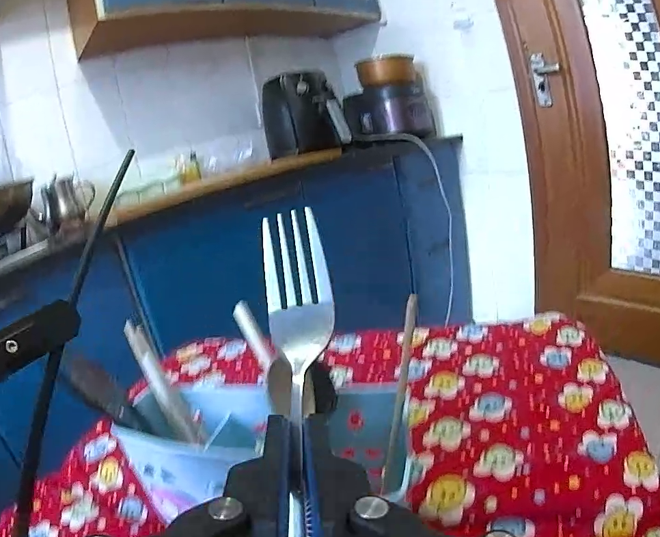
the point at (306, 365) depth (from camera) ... 13.2 cm
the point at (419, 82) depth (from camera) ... 149.4 cm
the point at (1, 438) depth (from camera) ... 56.9 cm
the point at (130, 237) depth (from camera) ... 74.8 cm
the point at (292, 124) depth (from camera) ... 124.4 cm
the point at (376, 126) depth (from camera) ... 143.6 cm
